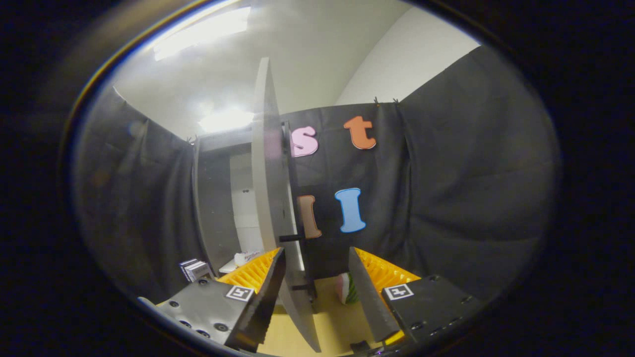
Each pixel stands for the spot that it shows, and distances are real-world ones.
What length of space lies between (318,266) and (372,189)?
0.67 meters

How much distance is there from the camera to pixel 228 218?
67.5 centimetres

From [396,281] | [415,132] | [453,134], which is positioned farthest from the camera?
[415,132]

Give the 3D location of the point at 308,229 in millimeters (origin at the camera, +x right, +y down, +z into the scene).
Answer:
(-84, 319, 969)

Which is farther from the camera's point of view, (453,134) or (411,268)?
(411,268)

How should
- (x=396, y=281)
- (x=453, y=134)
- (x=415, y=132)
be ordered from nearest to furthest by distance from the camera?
(x=396, y=281) → (x=453, y=134) → (x=415, y=132)

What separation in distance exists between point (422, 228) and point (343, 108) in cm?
104.1

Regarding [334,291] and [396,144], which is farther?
[396,144]

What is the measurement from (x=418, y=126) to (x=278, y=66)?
178.5cm

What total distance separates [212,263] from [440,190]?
3.648 feet

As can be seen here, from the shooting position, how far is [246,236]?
2.424 feet

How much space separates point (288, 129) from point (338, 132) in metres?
0.54

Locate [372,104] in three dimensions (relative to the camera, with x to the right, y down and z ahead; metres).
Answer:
(0.365, -0.669, 1.001)

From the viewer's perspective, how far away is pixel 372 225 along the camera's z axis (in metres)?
0.92

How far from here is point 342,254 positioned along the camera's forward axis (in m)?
0.94

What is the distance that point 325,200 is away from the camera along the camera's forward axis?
3.207 feet

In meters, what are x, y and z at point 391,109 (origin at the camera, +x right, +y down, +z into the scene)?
(0.496, -0.621, 0.970)

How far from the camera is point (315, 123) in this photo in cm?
103.3

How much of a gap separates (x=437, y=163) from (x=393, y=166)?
0.28m

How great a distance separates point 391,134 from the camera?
94.8 centimetres

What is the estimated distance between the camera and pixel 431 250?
69.9cm

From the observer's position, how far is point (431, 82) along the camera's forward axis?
1.951 ft
